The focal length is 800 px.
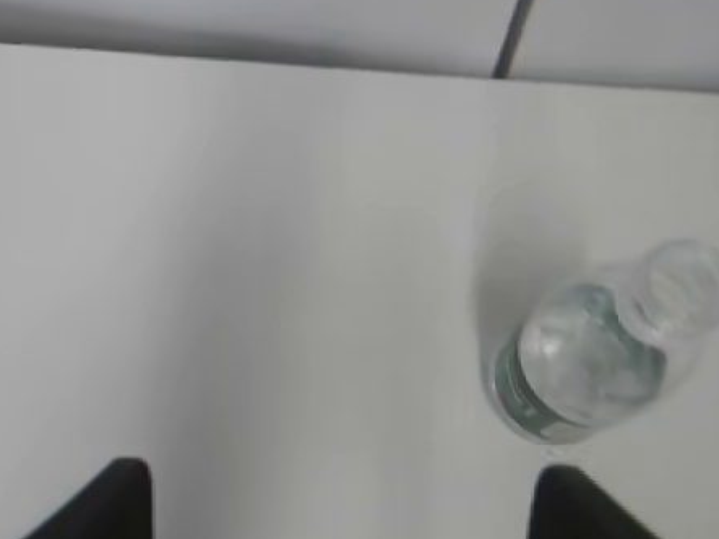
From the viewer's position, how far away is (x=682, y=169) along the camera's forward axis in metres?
0.46

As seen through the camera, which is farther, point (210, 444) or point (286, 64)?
point (286, 64)

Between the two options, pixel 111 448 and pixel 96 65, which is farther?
pixel 96 65

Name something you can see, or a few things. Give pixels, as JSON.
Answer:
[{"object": "bottle", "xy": [604, 351]}]

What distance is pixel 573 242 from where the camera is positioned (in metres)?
0.44

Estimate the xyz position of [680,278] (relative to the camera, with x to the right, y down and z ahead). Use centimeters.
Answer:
(11.2, 0.3, 28.4)

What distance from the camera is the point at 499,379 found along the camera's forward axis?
15.02 inches

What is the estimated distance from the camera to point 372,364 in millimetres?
408

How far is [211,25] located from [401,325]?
0.21m

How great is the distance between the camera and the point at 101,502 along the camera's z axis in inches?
3.85

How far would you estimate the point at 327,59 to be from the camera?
1.589ft

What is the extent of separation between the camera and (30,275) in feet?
1.39

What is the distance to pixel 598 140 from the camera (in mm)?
462

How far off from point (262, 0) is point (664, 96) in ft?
0.78

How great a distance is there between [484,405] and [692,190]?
0.560 ft

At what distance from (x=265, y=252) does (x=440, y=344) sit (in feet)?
0.35

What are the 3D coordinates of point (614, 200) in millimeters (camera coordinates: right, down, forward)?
(140, -38, 447)
